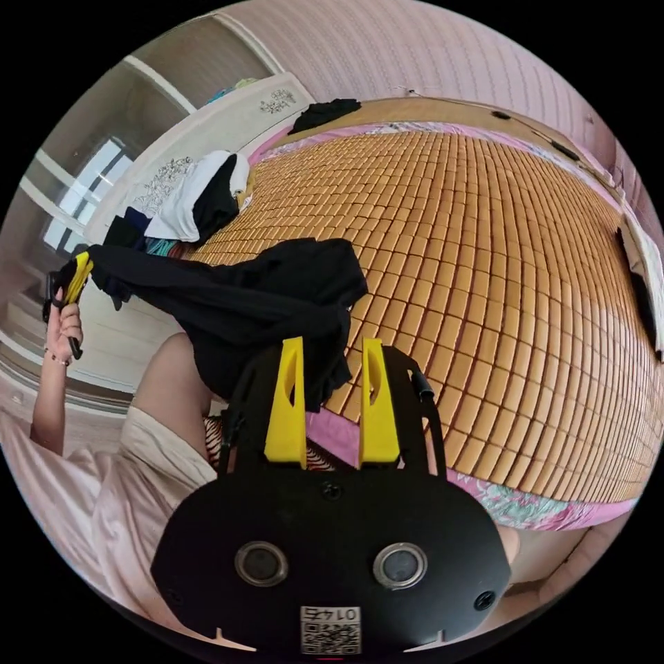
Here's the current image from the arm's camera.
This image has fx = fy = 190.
Is the surface at <254, 425> or is the surface at <254, 186> the farther one from the camera?
A) the surface at <254, 186> B) the surface at <254, 425>
A)
What depth would a depth sensor at the camera report for the surface at <460, 344>?
A) 0.223 metres B) 0.135 metres
A)
Is it more than 0.45 metres from the camera to the surface at <503, 321>?
A) Yes B) No
B)
If you stretched a string from the surface at <460, 344> straight to the surface at <420, 195>, how long would it be?
A) 0.179 metres B) 0.341 metres
B)
